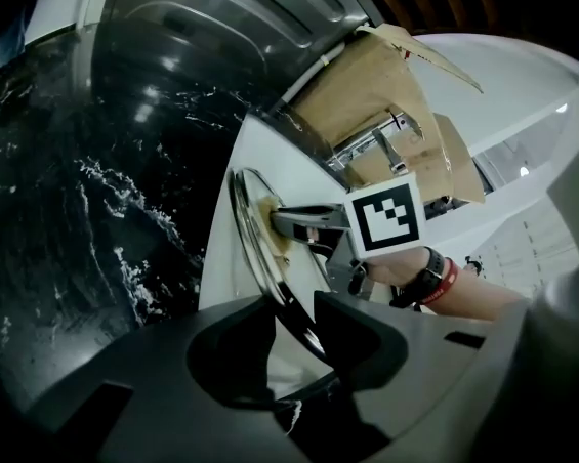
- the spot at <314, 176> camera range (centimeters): 30.1
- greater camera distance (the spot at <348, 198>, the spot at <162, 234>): spot at <348, 198>
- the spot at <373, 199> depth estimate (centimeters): 12.1
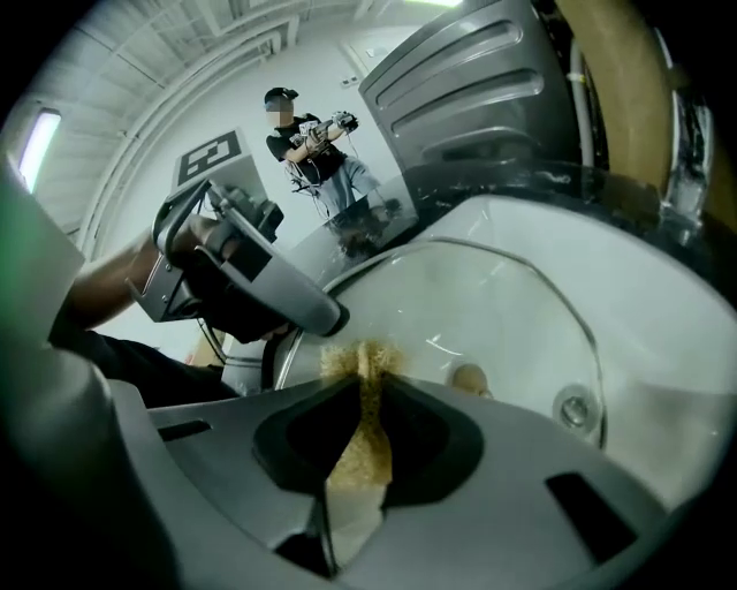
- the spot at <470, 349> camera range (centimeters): 16.9
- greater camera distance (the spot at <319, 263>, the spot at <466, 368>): spot at <319, 263>
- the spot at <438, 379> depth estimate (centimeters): 16.6
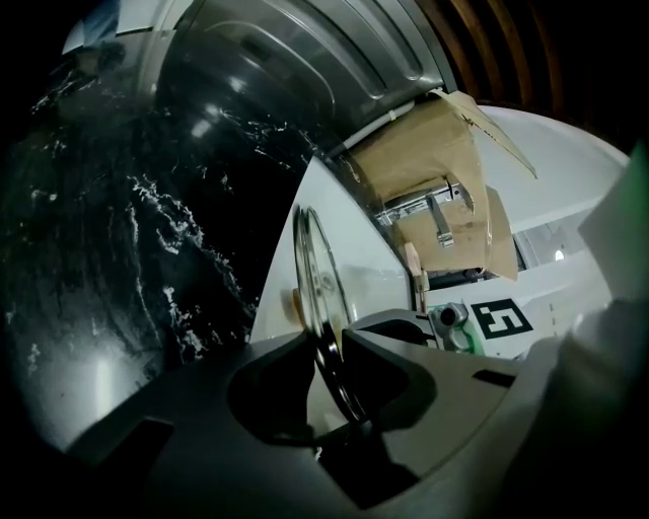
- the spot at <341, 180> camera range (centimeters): 21.9
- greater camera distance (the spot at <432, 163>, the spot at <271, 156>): spot at <432, 163>
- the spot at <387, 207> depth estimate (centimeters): 32.2
